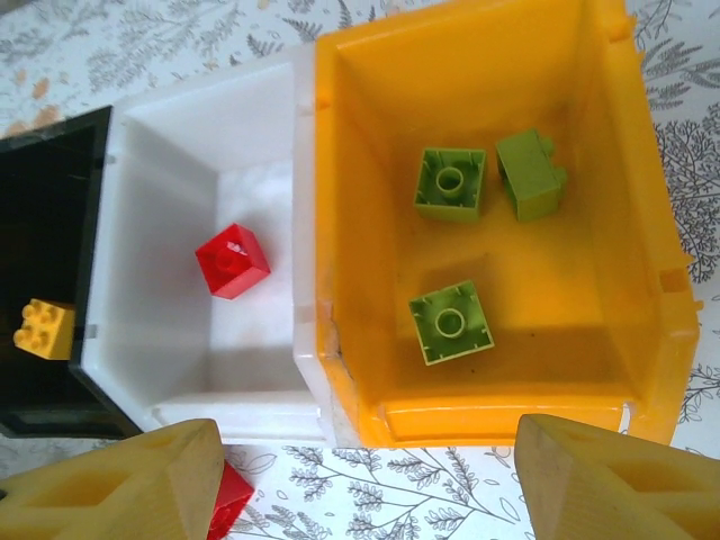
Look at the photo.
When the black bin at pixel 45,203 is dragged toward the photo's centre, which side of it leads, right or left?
Right
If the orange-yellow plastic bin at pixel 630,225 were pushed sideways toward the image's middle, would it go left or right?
Left
